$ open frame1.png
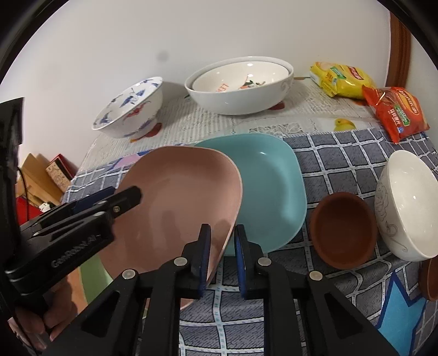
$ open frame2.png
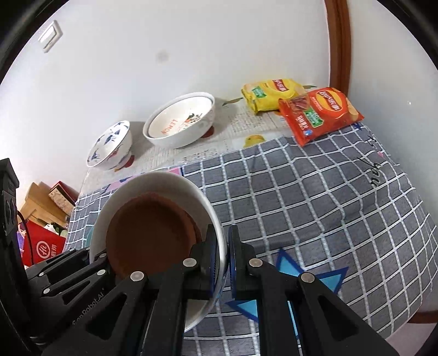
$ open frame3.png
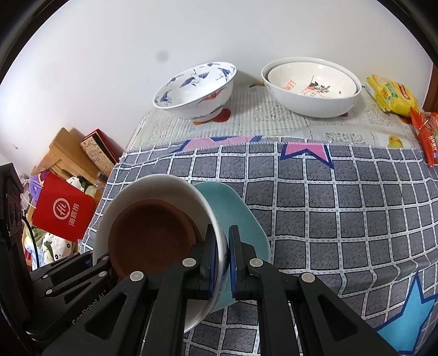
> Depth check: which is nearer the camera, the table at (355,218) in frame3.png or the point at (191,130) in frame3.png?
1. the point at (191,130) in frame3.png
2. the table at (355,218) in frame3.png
2
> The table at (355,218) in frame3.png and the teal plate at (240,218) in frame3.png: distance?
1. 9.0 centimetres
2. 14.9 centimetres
2
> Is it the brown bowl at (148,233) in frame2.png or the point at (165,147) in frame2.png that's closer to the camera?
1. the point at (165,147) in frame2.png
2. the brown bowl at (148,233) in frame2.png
2
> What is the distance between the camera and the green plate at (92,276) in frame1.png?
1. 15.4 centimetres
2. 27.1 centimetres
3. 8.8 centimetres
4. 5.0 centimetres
1
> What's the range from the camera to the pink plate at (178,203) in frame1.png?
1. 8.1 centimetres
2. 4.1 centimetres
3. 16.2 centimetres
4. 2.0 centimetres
3
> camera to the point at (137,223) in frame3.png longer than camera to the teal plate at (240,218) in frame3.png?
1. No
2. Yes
1
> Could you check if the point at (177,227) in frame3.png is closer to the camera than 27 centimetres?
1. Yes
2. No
1
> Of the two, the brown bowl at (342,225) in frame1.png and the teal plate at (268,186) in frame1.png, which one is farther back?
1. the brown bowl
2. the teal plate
2
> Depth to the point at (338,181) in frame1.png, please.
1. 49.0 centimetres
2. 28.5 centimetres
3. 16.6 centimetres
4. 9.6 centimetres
3
